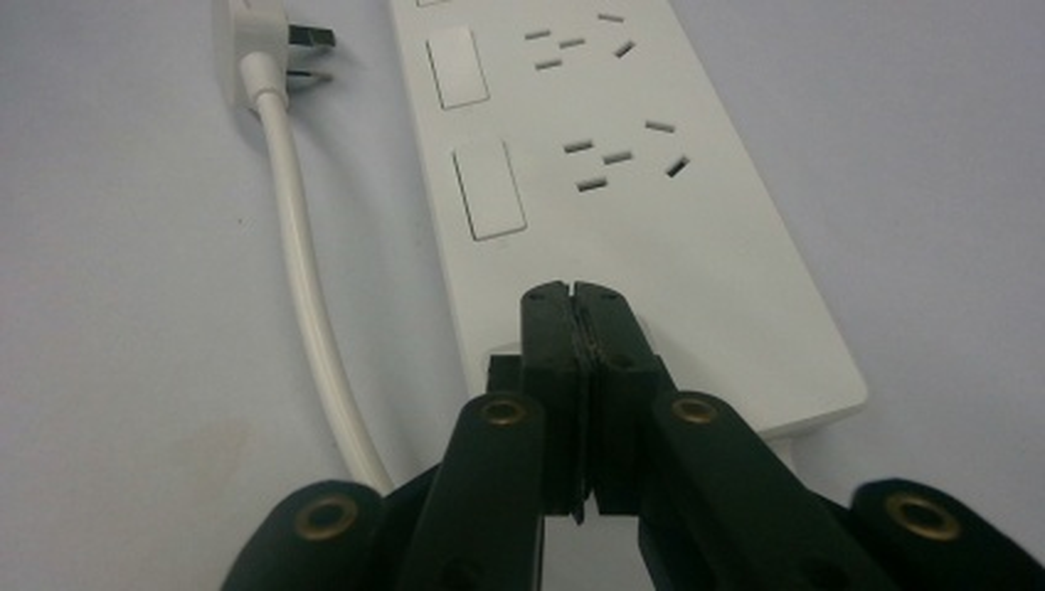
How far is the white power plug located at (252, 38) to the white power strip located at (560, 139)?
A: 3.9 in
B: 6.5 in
A

